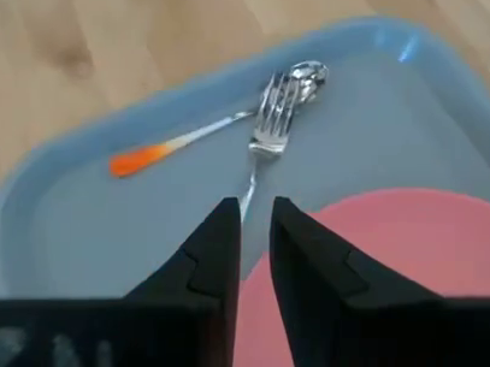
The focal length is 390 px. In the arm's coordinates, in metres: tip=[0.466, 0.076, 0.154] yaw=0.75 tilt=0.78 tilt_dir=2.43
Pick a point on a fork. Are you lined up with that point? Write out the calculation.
Fork: pixel (269, 128)
Spot straight below the gripper: (266, 274)
Offset right in the image ≈ 0.006 m
Offset up in the image ≈ 0.106 m
Image right, in the arm's axes = (cos(yaw), sin(yaw)) = (cos(0.75), sin(0.75)) = (0.732, 0.682)
Image up, in the arm's axes = (-sin(yaw), cos(yaw)) = (-0.682, 0.732)
Move = offset right * image right + offset up * image up = 0.006 * (0.732, 0.682) + 0.106 * (-0.682, 0.732) = (-0.068, 0.082) m
Target = tip + move = (0.466, 0.076) + (-0.068, 0.082) = (0.398, 0.158) m
Length of the move = sqrt((-0.068)^2 + 0.082^2) = 0.107 m
Lined up (within 0.02 m)? 0.107 >= 0.02, so no
